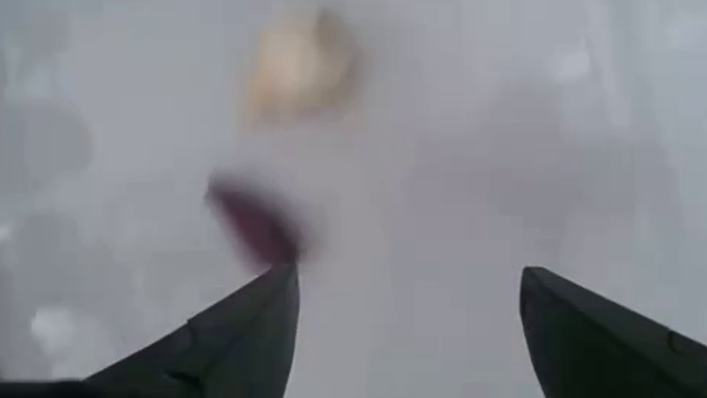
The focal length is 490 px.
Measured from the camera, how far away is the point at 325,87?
231mm

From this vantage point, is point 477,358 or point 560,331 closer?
point 560,331

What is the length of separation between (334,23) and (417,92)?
0.165ft

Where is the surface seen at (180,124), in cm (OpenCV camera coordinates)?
(-9.2, -3.9, 26.0)

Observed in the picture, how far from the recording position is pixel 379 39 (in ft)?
0.720

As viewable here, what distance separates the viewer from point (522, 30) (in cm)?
20.0

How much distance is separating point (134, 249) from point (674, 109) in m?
0.281

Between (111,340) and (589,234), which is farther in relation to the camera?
(111,340)

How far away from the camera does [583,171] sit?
0.203 metres

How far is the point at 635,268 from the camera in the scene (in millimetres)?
203

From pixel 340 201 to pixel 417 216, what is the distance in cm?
3.8

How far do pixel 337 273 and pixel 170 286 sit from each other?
0.105m

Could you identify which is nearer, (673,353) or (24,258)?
(673,353)

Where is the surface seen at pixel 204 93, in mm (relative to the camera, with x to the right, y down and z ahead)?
(-77, -55, 252)

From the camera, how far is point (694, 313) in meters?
0.199

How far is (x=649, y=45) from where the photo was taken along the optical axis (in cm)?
18.7

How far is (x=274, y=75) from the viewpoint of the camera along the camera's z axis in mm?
238

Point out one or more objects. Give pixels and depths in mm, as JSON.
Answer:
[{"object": "garlic bulb", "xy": [300, 63], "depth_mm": 231}, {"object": "eggplant", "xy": [255, 220], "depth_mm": 233}]
